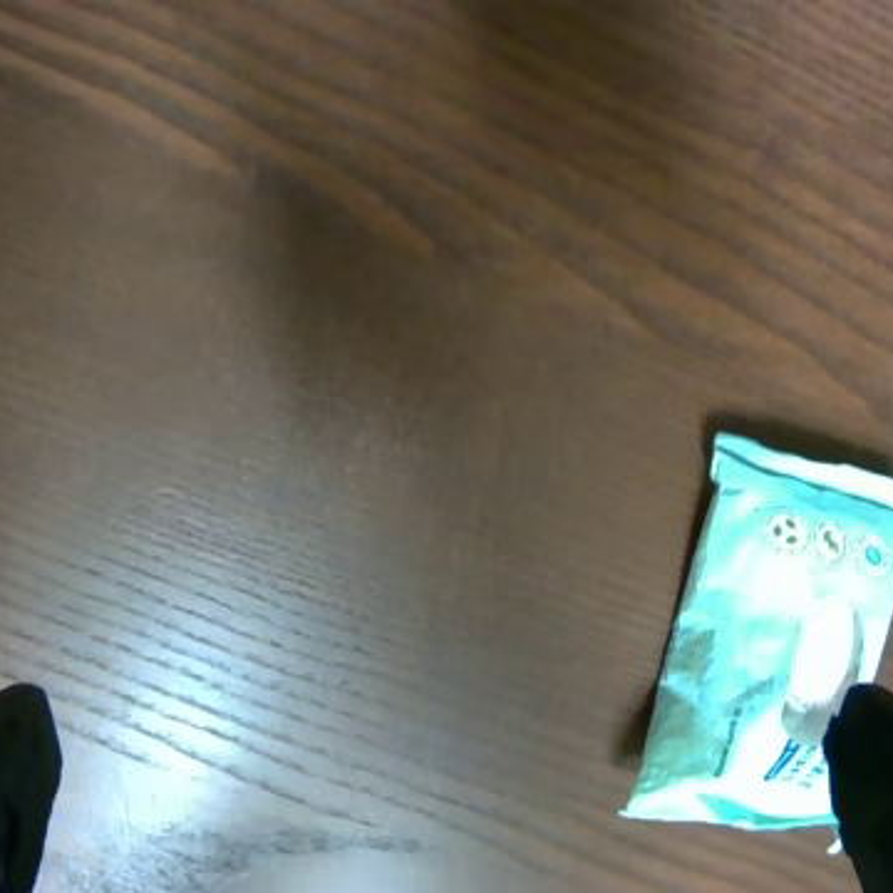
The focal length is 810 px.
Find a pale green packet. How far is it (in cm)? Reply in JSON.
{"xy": [817, 534], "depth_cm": 24.4}
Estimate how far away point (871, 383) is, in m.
0.273
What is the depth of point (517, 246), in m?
0.257
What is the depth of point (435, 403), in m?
0.256
